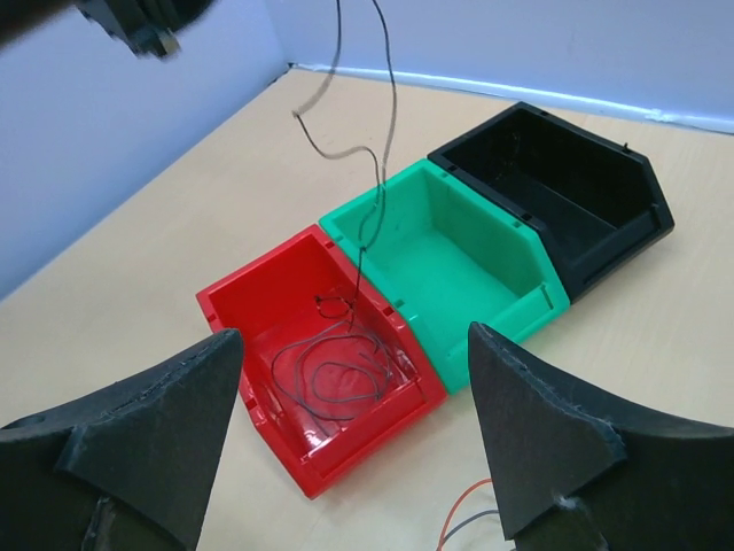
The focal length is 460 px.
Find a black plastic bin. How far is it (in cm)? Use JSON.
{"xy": [587, 192], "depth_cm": 42.4}
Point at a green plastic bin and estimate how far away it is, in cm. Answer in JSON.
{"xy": [454, 263], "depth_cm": 43.3}
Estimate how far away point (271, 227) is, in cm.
53.0
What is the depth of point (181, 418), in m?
0.102
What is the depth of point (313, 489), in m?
0.296
